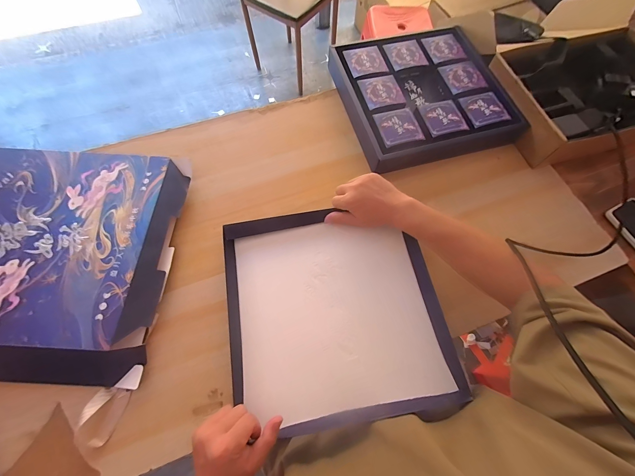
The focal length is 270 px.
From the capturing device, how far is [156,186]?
1.630ft

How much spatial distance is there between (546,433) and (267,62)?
6.633 feet

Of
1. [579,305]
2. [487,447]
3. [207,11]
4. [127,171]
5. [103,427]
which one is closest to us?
[487,447]

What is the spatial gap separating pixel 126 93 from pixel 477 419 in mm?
2030

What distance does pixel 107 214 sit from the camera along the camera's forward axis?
0.471m

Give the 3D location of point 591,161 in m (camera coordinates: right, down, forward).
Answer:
(0.599, -0.167, 0.582)

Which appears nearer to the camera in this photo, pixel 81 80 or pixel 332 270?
pixel 332 270

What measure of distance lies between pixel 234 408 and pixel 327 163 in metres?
0.458

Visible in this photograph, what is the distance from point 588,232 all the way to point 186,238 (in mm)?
756

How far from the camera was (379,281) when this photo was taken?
475mm

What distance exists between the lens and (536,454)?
23.1 centimetres

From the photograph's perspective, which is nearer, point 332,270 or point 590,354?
point 590,354

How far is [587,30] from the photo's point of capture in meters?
0.707

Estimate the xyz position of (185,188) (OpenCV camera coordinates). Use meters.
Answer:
(-0.252, -0.095, 0.512)

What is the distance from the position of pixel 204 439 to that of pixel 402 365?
11.58 inches

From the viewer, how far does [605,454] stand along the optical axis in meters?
0.211

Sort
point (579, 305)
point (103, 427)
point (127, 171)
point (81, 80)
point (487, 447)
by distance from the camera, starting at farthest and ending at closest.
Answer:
point (81, 80)
point (127, 171)
point (103, 427)
point (579, 305)
point (487, 447)

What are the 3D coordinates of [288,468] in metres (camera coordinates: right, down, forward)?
(-0.040, 0.316, 0.366)

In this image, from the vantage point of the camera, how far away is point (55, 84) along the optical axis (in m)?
1.467

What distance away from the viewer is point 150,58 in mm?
1635

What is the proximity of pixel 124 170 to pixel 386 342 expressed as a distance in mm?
566

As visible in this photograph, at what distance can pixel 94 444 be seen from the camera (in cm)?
37.8
